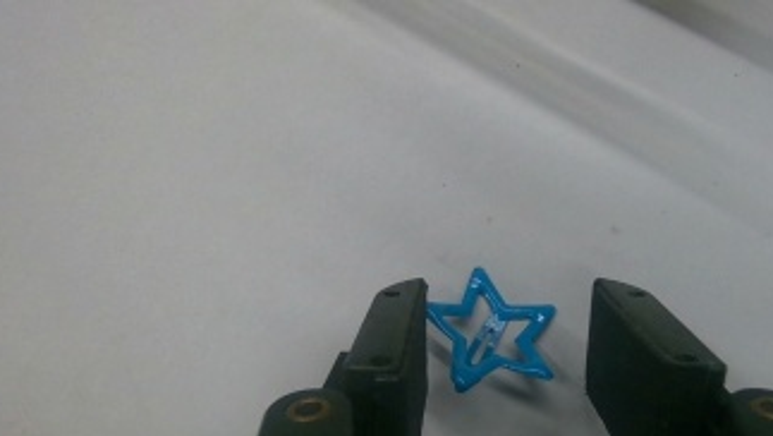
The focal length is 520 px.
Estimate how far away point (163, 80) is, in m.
0.136
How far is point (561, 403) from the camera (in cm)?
11.3
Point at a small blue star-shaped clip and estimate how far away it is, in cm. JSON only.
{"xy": [494, 343], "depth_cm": 11.5}
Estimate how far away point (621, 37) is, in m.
0.139
